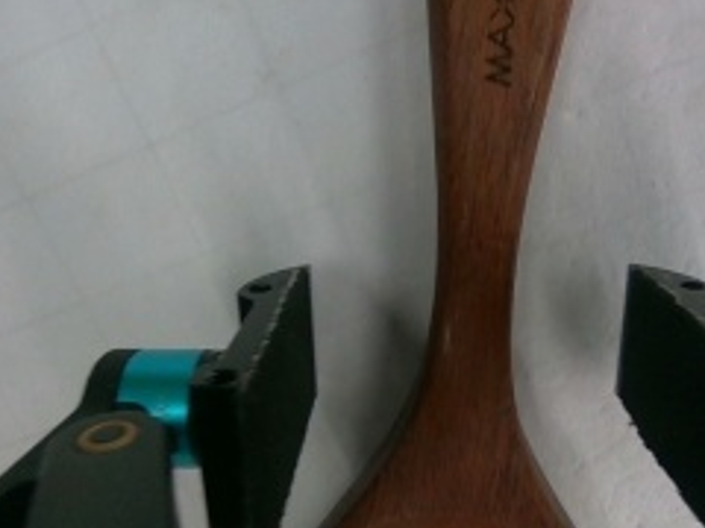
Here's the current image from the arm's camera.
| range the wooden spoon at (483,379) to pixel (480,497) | 2.0 centimetres |
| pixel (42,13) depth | 10.4 centimetres |
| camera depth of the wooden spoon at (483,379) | 9.4 centimetres |
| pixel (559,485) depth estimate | 11.4 centimetres |
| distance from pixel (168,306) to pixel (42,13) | 5.0 centimetres |
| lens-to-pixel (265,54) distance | 10.1 centimetres |
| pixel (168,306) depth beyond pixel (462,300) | 2.1 centimetres |
